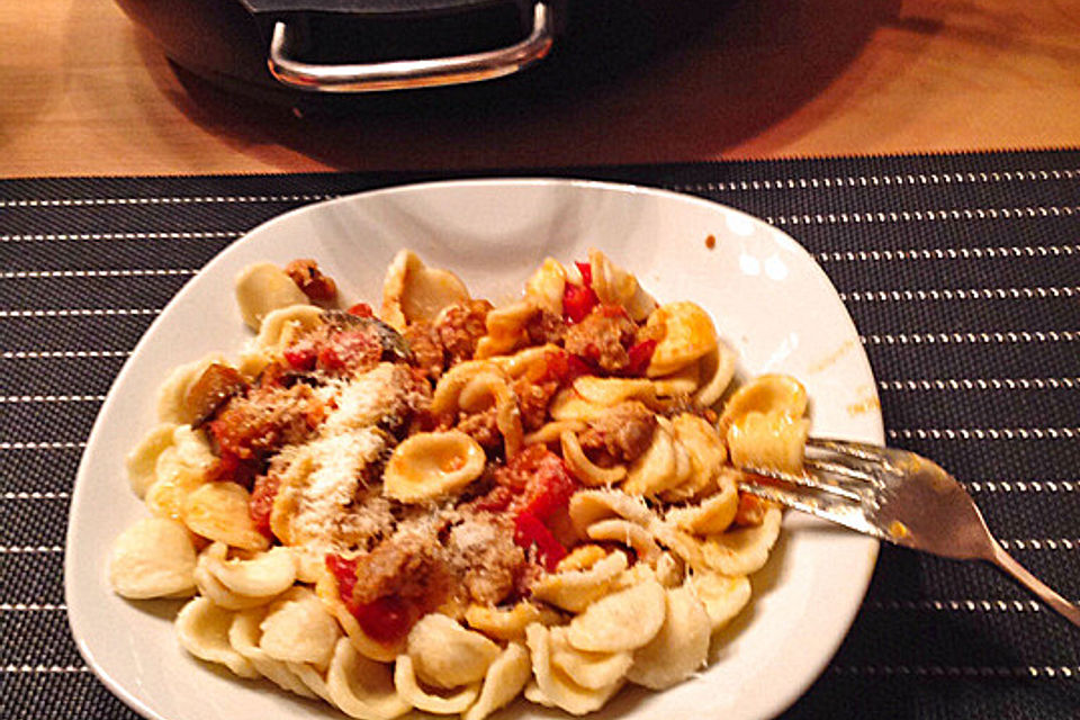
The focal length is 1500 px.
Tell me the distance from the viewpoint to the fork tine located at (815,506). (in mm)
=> roughly 411 mm
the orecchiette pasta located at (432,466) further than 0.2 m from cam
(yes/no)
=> yes
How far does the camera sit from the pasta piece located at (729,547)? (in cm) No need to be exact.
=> roughly 42 cm
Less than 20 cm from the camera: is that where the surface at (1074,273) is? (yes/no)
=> no
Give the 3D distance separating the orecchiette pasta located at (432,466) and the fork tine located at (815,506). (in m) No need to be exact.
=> roughly 0.11 m
